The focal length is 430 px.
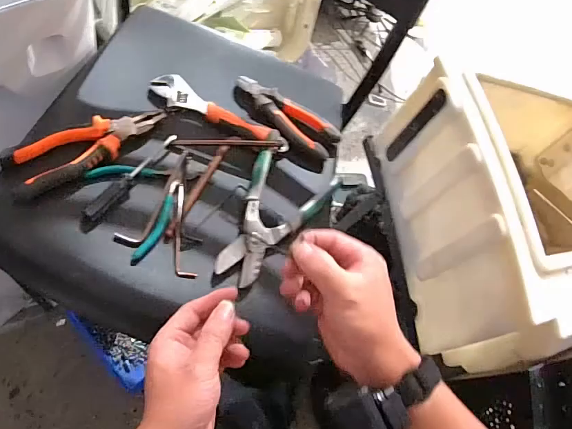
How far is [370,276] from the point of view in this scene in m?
0.314

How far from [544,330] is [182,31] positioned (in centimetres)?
59.5

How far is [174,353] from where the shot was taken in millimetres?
292

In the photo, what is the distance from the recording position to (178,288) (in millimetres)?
416

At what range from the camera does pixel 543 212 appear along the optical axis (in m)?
0.598

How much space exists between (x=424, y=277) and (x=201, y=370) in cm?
35.3

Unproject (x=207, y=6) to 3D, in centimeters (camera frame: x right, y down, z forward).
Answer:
(-15.2, -42.8, 79.3)

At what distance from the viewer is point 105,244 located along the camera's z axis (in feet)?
1.345

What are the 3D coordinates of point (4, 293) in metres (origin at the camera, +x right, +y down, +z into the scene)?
(-0.507, 0.153, 0.646)

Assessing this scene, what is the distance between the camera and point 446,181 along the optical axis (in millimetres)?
497

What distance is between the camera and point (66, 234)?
399 millimetres

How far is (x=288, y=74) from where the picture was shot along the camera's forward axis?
58.2cm

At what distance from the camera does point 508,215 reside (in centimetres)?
41.5

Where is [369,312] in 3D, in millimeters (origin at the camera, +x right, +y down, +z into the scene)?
(61, 70, 298)
